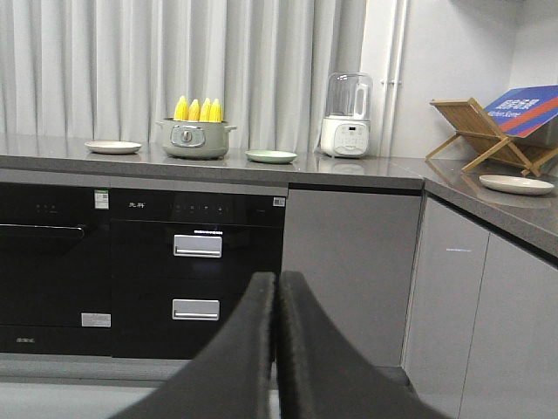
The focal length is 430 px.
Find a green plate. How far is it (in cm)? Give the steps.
Pixel: (271, 156)
Edge pixels: (247, 157), (296, 157)
Span in the image = 296 - 247 = 49 px
Actual span ≈ 18.2 cm
Distance = focal length × actual span / span in the image = 430 × 18.2 / 49 = 159.7 cm
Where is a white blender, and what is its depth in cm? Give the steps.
Pixel: (348, 114)
Edge pixels: (343, 156), (347, 73)
Span in the image = √((347 - 343)² + (156 - 73)²) = 83 px
Actual span ≈ 35.7 cm
Distance = focal length × actual span / span in the image = 430 × 35.7 / 83 = 185.0 cm
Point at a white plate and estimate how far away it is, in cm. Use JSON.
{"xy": [112, 147], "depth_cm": 157.5}
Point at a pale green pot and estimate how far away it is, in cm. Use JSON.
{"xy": [196, 139], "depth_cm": 151.3}
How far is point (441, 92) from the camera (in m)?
2.034
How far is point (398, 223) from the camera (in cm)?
150.0
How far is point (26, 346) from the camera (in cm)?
154.9
